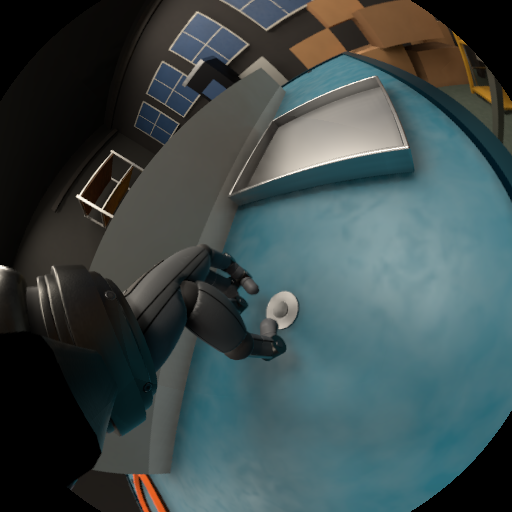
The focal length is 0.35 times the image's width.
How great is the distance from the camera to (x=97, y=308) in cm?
3.2

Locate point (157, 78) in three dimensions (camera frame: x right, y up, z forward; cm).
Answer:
(-225.0, 405.5, 220.5)

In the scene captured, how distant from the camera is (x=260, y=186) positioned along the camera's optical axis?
0.789 ft

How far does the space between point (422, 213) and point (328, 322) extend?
11.7cm

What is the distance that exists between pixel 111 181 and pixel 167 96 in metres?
2.87

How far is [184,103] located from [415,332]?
16.386 ft

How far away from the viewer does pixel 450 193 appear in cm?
7.7

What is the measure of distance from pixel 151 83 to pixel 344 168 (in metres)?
5.19

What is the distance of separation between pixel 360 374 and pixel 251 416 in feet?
0.36

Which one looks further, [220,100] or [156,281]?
[220,100]

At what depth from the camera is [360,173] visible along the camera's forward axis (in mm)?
147

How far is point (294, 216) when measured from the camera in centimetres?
20.4

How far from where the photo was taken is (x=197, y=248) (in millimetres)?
108

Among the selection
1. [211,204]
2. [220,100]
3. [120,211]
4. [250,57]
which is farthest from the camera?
[250,57]

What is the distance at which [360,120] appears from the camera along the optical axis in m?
0.17

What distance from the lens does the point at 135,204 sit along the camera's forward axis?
0.652ft

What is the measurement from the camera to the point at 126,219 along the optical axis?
19.0 cm

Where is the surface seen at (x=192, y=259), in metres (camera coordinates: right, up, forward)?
(-0.034, -0.002, 0.094)

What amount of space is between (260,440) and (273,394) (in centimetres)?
5.4

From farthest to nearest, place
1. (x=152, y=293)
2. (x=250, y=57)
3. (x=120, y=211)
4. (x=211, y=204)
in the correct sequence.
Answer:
(x=250, y=57), (x=211, y=204), (x=120, y=211), (x=152, y=293)

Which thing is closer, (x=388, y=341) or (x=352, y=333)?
(x=388, y=341)

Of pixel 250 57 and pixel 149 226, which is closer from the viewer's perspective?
pixel 149 226

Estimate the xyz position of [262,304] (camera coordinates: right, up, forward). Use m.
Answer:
(0.007, -0.050, 0.182)
